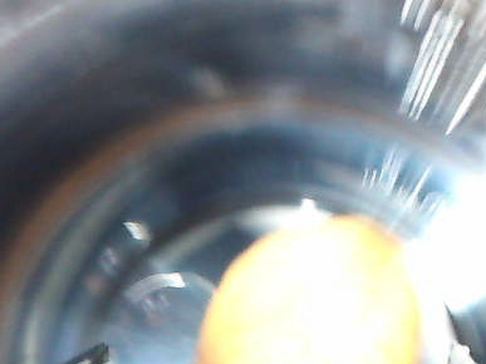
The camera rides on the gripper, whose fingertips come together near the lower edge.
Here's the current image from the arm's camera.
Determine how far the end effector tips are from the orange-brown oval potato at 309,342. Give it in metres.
0.014 m

